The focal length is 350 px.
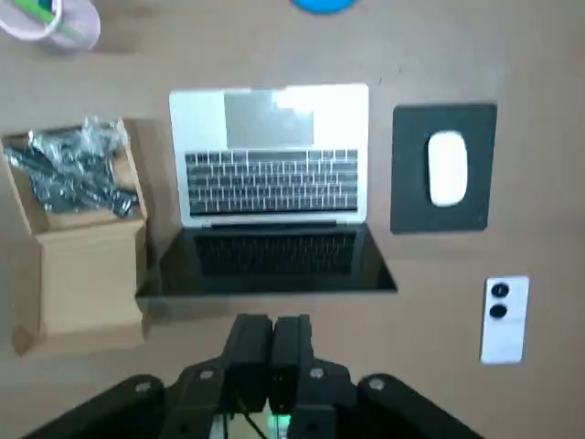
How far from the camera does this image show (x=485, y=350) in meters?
0.645

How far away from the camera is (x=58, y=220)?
1.918 feet

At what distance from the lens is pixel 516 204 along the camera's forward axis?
585mm

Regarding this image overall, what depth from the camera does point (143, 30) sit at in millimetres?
523

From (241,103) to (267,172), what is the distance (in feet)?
0.367

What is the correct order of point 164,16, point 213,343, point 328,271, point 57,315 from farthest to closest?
point 213,343 > point 57,315 > point 164,16 > point 328,271

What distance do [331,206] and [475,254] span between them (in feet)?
0.870

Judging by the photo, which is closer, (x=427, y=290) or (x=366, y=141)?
(x=366, y=141)

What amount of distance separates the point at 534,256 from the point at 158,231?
645 millimetres

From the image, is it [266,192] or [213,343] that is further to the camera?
[213,343]

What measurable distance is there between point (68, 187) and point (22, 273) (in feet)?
0.488

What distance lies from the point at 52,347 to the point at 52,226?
195mm

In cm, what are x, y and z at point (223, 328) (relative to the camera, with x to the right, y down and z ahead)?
(-13.0, 19.1, 63.8)

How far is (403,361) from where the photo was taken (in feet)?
2.142

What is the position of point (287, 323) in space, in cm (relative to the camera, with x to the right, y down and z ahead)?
(-0.3, 3.8, 13.5)

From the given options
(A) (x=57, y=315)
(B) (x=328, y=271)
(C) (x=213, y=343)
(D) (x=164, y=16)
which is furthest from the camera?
(C) (x=213, y=343)

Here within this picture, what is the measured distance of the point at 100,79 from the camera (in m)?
0.539

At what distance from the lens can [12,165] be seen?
0.532m

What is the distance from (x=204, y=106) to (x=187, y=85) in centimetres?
4.0

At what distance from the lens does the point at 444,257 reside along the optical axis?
60.6 cm

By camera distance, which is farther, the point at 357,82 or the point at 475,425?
the point at 475,425

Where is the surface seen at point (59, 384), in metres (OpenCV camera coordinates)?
(-0.447, 0.307, 0.665)

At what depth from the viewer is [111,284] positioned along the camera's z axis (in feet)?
1.782
